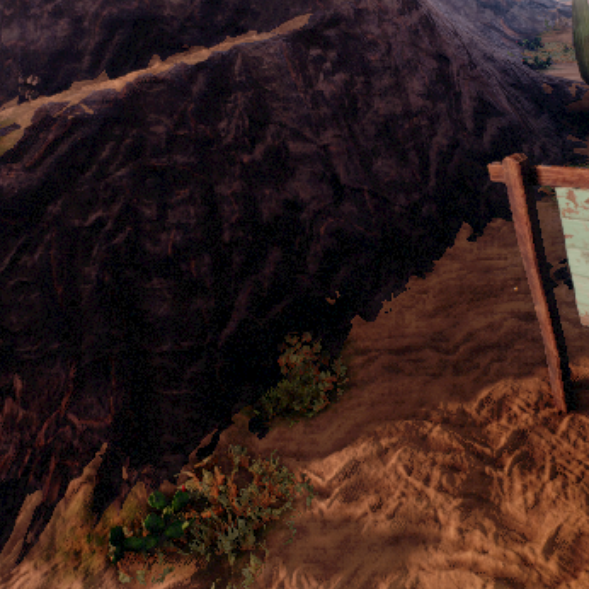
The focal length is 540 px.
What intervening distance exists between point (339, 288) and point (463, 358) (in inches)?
74.4

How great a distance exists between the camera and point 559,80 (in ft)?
40.0

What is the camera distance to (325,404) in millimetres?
5789

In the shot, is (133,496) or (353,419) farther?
(353,419)

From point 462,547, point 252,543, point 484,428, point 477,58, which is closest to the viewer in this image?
point 462,547

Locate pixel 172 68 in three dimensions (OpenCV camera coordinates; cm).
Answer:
(-176, -326, 740)

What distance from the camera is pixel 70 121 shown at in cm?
689

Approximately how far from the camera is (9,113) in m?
7.23

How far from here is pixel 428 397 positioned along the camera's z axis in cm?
539

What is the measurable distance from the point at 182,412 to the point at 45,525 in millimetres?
1444

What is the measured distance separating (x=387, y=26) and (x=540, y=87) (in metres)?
5.02

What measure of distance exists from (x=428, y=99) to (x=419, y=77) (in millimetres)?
423

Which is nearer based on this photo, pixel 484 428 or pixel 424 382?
pixel 484 428

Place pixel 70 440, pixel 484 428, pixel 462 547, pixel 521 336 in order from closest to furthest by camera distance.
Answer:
pixel 462 547 < pixel 484 428 < pixel 70 440 < pixel 521 336

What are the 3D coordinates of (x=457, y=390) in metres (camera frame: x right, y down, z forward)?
(1.53, 0.86, 5.40)

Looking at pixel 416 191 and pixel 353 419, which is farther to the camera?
pixel 416 191

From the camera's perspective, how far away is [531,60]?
59.9 feet

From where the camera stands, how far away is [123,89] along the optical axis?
7.19 m

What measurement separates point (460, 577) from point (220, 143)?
5.35 meters

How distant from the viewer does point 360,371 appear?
6116 millimetres

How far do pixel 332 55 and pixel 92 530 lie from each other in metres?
7.05

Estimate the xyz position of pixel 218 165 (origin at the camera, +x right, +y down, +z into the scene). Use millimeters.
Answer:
(-993, -1708, 6950)

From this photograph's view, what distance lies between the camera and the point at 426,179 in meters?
8.45
